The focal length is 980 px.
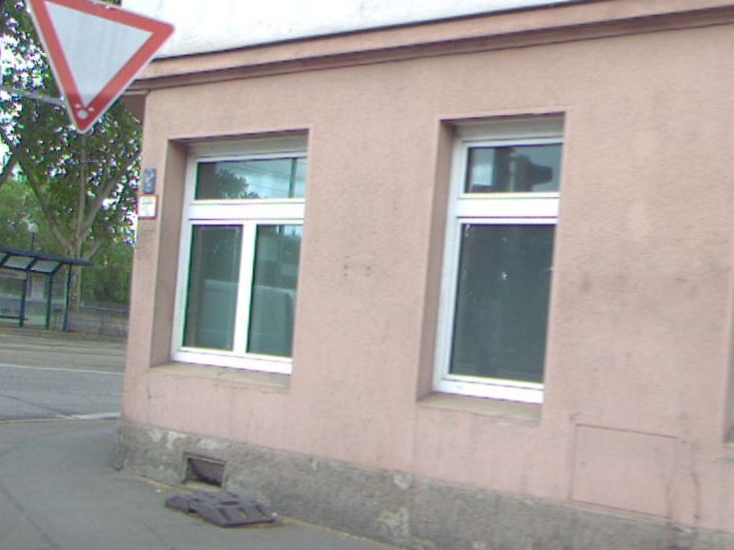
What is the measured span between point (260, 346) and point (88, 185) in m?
46.2

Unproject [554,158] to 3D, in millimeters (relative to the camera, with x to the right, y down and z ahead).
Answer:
(1237, -730, 6443)

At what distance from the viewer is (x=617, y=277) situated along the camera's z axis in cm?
580

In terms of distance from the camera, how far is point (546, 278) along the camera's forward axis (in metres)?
6.31

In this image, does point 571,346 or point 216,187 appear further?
point 216,187

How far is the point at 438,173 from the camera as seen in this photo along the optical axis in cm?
679

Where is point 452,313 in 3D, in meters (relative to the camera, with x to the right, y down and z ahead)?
(0.60, 0.26, 6.84)

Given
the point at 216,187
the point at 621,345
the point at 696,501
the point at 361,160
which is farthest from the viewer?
the point at 216,187

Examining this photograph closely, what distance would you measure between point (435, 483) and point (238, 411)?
1955 millimetres

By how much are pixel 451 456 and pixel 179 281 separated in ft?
10.9

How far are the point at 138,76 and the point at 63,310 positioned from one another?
3446 cm

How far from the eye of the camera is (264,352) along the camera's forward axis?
795 cm

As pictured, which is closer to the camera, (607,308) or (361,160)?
(607,308)

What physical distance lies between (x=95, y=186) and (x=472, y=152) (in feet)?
149

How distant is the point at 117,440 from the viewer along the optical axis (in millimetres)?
10431

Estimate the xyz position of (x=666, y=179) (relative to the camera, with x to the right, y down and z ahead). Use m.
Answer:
(1.76, -0.54, 5.68)

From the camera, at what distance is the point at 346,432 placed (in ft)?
23.1

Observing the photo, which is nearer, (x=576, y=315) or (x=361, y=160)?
(x=576, y=315)

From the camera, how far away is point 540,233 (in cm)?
645

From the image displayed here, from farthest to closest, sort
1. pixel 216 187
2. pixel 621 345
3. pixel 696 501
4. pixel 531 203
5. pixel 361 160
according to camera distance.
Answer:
pixel 216 187
pixel 361 160
pixel 531 203
pixel 621 345
pixel 696 501

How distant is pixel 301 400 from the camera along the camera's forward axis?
7.35 meters

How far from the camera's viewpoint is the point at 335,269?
23.8ft

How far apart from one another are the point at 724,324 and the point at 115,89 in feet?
12.0
